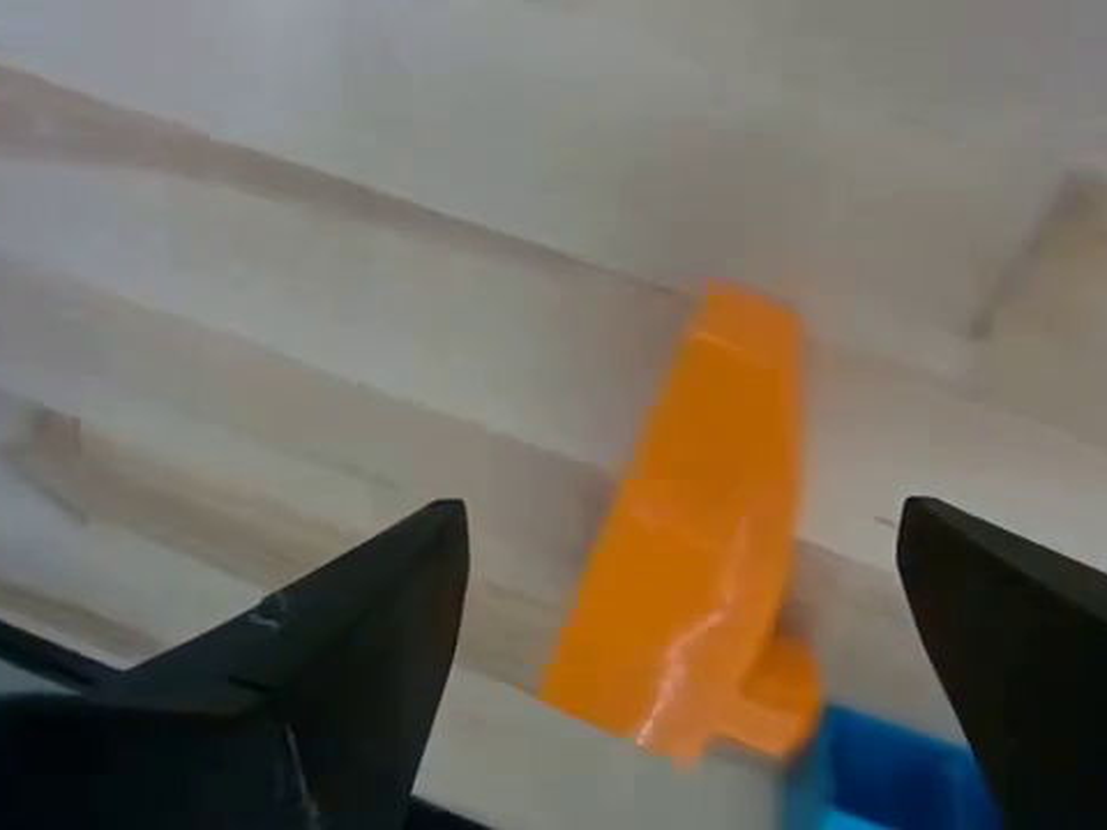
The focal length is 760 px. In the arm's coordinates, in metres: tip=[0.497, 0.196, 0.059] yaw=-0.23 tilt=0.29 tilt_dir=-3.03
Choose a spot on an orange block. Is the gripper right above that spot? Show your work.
Orange block: at (690, 554)
Spot straight below the gripper: (738, 433)
Gap right in the image ≈ -0.006 m
Gap up in the image ≈ -0.025 m
Image right, in the arm's axes = (cos(yaw), sin(yaw)) = (cos(-0.23), sin(-0.23)) = (0.974, -0.228)
Image up, in the arm's axes = (-sin(yaw), cos(yaw)) = (0.228, 0.974)
Move = gap right × image right + gap up × image up = -0.006 × (0.974, -0.228) + (-0.025) × (0.228, 0.974) = (-0.012, -0.023) m
New position = tip + move = (0.497, 0.196) + (-0.012, -0.023) = (0.485, 0.173) m
Length of the move = √((-0.012)² + (-0.023)²) = 0.026 m
Lined up (within 0.02 m)? 0.026 ≥ 0.02, so no
